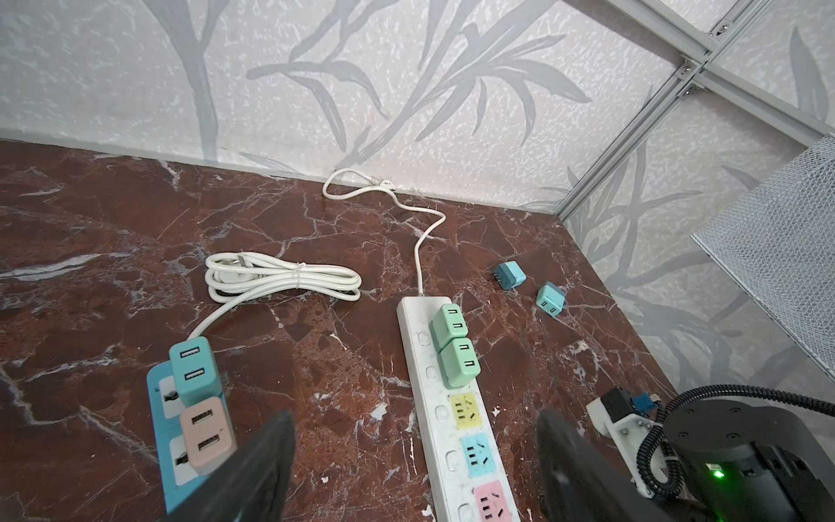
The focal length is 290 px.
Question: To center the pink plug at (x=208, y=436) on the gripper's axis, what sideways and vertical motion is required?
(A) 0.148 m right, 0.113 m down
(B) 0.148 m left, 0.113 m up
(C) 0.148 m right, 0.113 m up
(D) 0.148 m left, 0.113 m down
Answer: D

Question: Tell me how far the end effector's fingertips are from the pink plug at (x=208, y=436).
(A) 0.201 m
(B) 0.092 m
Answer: A

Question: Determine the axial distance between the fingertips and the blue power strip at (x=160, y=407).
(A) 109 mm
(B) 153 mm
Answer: A

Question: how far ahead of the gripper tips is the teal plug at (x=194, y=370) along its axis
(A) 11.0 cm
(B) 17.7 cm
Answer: A

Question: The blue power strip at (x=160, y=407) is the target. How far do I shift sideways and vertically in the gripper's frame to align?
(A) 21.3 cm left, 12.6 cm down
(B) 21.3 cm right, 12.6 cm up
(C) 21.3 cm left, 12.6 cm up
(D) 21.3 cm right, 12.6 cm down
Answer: A

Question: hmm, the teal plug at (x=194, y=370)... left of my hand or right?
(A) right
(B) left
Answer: B

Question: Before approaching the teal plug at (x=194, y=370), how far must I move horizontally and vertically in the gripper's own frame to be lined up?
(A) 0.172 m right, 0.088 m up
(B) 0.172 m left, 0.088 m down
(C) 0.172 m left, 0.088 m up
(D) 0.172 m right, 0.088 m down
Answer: B

